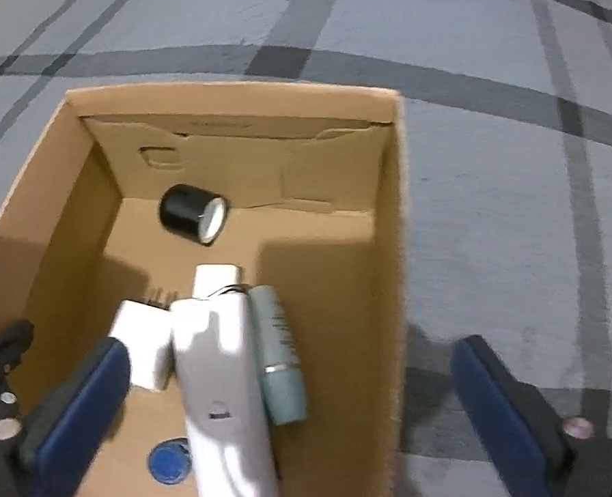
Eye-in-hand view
Prompt: What is the distance between the surface at column 571, row 382 and the surface at column 518, row 345, measured point to point, in mm?
Response: 50 millimeters

Prompt: Camera-to-surface at column 451, row 278 range, in mm?
Response: 279 millimeters

Prompt: Is the surface at column 543, row 16 nearer to the point the photo was taken from than the surface at column 571, row 382?
Response: no

Prompt: Any idea how far the surface at column 138, row 353 is from the surface at column 167, row 276, in mm?
Response: 70 millimeters

